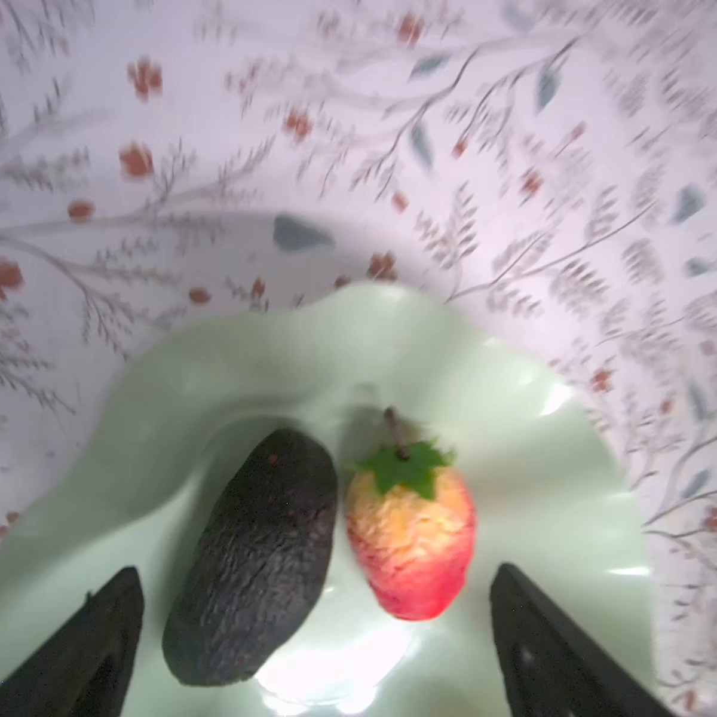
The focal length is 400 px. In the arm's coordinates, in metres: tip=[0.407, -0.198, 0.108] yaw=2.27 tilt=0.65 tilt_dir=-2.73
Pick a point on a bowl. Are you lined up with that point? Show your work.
Bowl: pixel (549, 472)
Going straight down, the gripper lands at: (285, 539)
Offset right in the image ≈ 0.106 m
Offset up in the image ≈ 0.018 m
Image right, in the arm's axes = (cos(yaw), sin(yaw)) = (cos(2.27), sin(2.27)) = (-0.644, 0.765)
Image up, in the arm's axes = (-sin(yaw), cos(yaw)) = (-0.765, -0.644)
Move = offset right × image right + offset up × image up = 0.106 × (-0.644, 0.765) + 0.018 × (-0.765, -0.644) = (-0.082, 0.069) m
Goal = tip + move = (0.407, -0.198) + (-0.082, 0.069) = (0.325, -0.129) m
Distance to move = √((-0.082)² + 0.069²) = 0.107 m
Lined up (within 0.02 m)? 0.107 ≥ 0.02, so no
